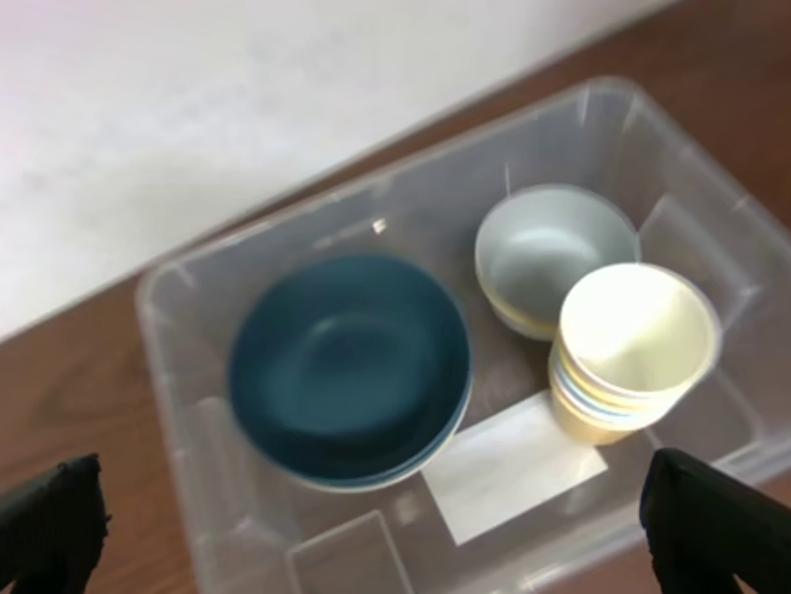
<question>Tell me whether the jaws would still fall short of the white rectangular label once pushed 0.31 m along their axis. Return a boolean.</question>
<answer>False</answer>
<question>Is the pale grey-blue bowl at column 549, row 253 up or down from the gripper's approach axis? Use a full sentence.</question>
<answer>In the gripper's frame, the vertical direction toward the pale grey-blue bowl at column 549, row 253 is down.</answer>
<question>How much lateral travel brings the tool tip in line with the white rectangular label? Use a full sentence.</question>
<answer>To be in line with the white rectangular label, the fingertips should slide 0.11 m to the right.</answer>
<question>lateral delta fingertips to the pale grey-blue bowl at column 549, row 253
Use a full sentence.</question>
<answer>Seen from the wrist camera, the pale grey-blue bowl at column 549, row 253 is offset from the fingertips by 0.16 m to the right.</answer>
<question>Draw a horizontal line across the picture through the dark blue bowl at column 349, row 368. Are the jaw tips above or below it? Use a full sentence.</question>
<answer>In the picture, the jaw tips are below the dark blue bowl at column 349, row 368.</answer>
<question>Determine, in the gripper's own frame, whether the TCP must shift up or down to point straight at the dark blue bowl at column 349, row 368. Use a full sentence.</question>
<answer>In the tool frame, pointing straight at the dark blue bowl at column 349, row 368 requires the gripper to move down.</answer>
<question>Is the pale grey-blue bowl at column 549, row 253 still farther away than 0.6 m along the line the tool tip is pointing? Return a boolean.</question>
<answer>False</answer>
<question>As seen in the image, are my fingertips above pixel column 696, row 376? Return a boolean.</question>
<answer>False.</answer>
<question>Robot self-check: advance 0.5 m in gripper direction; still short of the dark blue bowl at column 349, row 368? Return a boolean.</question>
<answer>False</answer>
